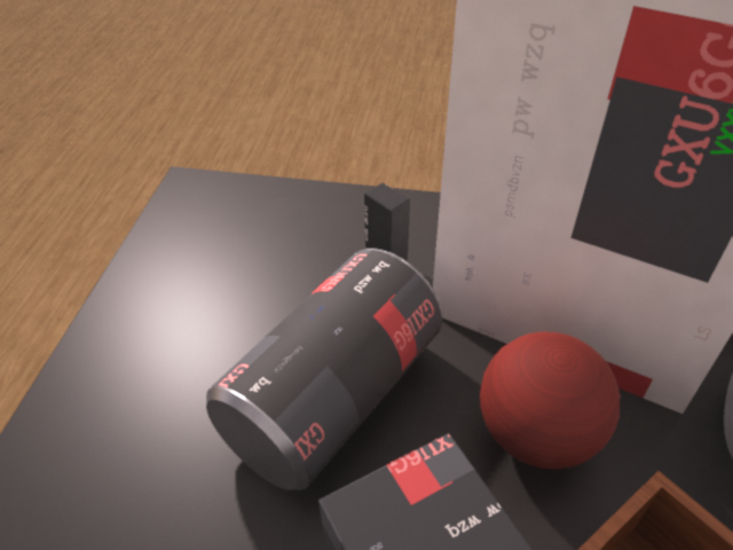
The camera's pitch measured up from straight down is 44°.
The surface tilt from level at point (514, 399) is 51°.
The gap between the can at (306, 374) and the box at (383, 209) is 31 mm.
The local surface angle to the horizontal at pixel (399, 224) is 90°.
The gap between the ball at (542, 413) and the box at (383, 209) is 103 mm.
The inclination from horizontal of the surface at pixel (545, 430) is 62°.
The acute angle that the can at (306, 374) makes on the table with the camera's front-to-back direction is 38°.
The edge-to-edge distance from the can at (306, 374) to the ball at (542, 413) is 36 mm.
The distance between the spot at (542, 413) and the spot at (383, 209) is 157 mm.
